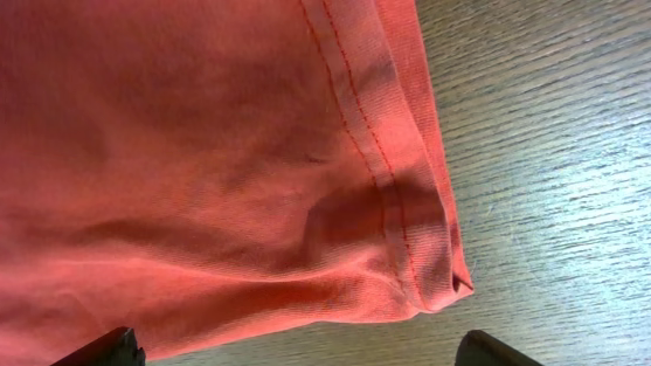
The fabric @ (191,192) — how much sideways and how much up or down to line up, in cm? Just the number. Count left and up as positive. 4.0, 1.9
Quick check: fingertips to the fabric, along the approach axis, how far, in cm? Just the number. 5.8
